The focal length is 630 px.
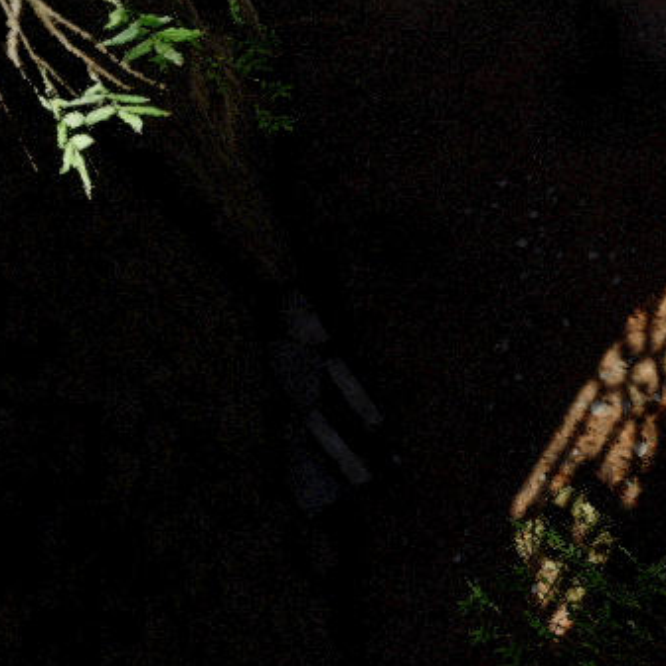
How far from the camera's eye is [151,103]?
197 inches

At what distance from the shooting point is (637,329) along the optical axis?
6925 millimetres

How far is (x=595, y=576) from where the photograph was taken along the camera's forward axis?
1676mm

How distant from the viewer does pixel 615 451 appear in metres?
6.56

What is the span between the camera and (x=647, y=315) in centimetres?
694

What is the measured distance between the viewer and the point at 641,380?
6722 millimetres

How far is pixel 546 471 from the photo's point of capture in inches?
264

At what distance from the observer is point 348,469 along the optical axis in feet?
21.0
